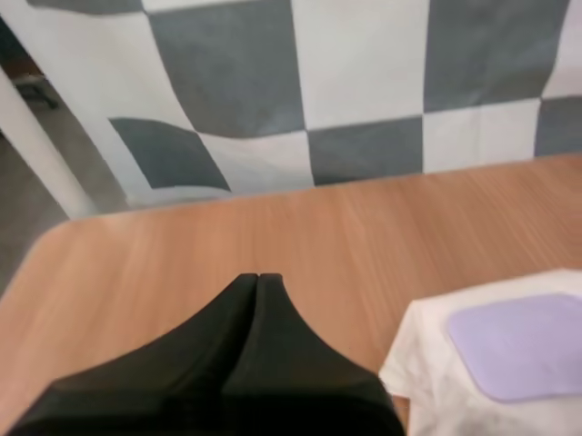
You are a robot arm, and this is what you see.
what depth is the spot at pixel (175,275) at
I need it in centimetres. 40.9 cm.
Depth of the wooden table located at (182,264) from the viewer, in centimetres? 41.9 cm.
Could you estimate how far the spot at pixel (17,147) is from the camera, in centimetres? 48.9 cm.
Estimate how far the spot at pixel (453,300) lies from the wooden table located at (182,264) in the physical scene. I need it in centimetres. 29.5 cm.
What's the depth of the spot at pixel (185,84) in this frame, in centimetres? 41.9 cm.
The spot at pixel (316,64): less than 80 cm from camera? Yes.
